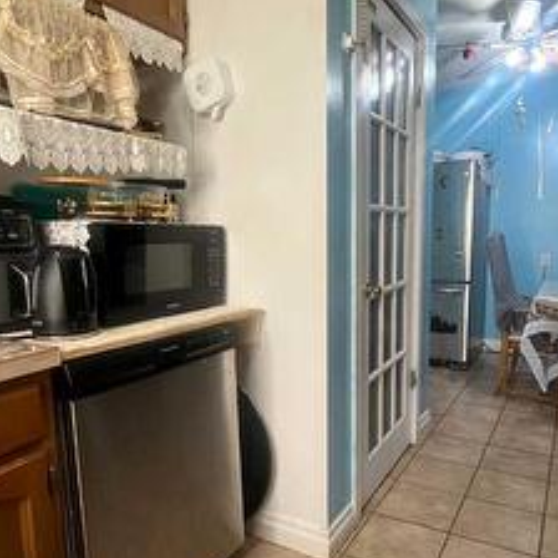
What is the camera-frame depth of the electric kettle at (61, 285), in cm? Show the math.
Edges: (65, 245), (65, 336)
Physical size parallel to the image plane ~ 20.5 cm
Apparent size = 336 - 245 = 91 px
Focal length ~ 510 px
Distance from the camera = focal length * physical size / apparent size = 510 * 20.5 / 91 = 114.9 cm
